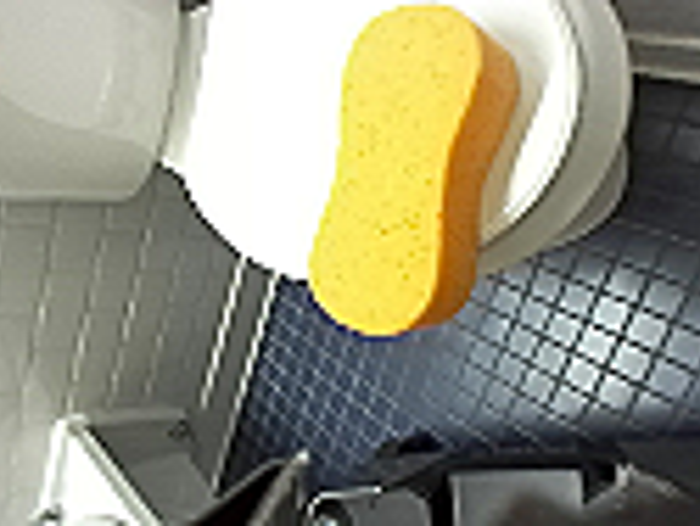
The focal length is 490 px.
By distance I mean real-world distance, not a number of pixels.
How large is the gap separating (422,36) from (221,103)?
338 mm

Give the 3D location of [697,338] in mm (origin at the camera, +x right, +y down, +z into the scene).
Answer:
(471, 103, 637)

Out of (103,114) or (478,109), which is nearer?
(478,109)

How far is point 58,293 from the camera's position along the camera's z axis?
870 millimetres

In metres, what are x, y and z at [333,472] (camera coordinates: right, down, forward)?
(-0.035, 0.460, 1.066)

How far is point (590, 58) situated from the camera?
0.34 m

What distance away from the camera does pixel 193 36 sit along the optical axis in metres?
0.70

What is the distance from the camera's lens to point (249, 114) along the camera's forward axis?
55.9cm

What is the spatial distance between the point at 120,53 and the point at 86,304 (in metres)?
0.47

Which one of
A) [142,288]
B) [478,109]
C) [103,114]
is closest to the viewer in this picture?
[478,109]

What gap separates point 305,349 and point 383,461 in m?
0.42

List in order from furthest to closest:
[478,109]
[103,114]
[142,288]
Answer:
[142,288] → [103,114] → [478,109]

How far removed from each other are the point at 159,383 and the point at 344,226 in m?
0.88

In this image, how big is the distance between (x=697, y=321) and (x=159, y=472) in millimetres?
1070

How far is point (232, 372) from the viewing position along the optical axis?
4.012 ft

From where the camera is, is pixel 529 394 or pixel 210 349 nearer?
pixel 529 394

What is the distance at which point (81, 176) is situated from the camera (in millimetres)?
681

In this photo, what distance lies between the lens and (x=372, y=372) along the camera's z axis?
3.314 ft

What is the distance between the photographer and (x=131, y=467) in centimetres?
107.3

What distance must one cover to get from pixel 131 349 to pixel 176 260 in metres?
0.20

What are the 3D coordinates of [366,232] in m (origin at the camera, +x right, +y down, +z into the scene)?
(0.013, -0.022, 0.352)

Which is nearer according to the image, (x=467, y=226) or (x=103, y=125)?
(x=467, y=226)

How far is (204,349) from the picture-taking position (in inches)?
44.87
